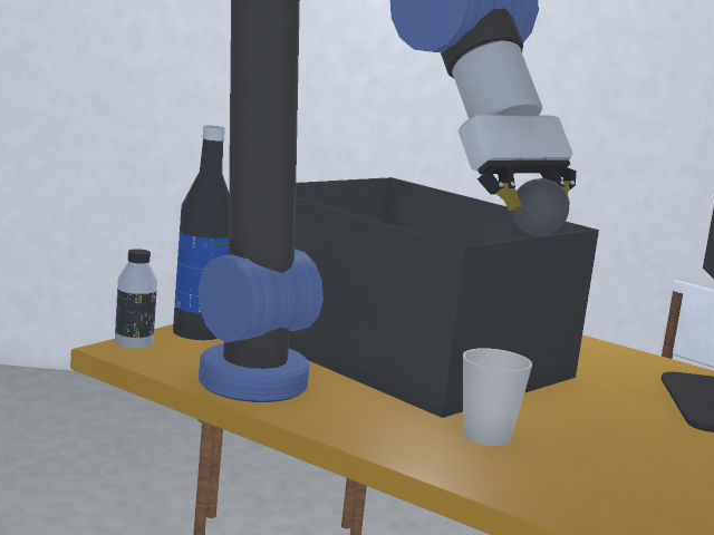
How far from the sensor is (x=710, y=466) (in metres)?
1.313

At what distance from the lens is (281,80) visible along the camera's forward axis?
1328 millimetres

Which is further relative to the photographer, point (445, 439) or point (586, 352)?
point (586, 352)

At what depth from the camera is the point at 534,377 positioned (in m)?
1.513

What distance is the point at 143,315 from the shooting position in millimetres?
1514

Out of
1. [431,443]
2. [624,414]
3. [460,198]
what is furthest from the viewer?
[460,198]

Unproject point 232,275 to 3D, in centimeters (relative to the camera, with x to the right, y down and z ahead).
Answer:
(-15.1, 1.0, 134.7)

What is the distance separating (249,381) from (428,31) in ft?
1.615

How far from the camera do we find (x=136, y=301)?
1.505 metres

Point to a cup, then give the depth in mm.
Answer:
[492, 394], 1283 mm

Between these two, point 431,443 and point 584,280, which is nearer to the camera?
point 431,443

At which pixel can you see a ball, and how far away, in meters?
[541,207], 1.056 meters

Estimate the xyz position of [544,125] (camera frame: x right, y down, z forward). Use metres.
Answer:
(0.190, -0.144, 1.112)

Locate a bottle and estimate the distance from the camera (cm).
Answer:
[136,302], 150.5 cm

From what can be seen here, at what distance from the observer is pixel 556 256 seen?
4.850 ft

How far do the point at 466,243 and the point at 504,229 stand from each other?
7.7 centimetres

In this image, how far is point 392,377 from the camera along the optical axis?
1.434 metres

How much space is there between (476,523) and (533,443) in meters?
0.204

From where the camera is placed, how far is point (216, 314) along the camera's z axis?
1377mm

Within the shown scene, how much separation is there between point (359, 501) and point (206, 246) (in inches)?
50.89
